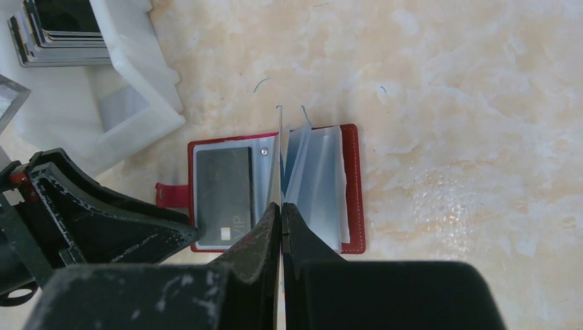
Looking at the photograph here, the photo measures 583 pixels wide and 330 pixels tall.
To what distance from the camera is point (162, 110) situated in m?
0.249

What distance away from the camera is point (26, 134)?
24.4 centimetres

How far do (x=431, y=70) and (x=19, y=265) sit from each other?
316 millimetres

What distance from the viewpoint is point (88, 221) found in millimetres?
197

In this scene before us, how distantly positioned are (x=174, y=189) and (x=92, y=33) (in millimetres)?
160

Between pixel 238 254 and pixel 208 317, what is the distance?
5.3cm

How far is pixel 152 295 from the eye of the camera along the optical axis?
31mm

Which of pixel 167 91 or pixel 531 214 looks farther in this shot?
pixel 167 91

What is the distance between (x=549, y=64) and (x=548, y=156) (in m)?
0.065

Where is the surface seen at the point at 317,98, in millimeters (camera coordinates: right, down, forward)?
(22, -59, 256)

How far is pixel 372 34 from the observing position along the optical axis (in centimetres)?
24.5

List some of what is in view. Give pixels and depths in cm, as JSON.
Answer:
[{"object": "white tray", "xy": [148, 75], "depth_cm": 23.8}, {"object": "marbled table", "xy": [447, 103], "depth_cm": 22.7}]

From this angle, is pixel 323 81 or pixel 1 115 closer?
pixel 1 115

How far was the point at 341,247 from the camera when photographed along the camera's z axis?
0.236 metres

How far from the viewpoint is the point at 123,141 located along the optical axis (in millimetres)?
264

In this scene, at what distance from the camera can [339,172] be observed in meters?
0.236

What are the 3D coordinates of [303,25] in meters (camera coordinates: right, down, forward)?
(0.010, -0.125, 0.263)

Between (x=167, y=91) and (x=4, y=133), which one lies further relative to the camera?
(x=4, y=133)
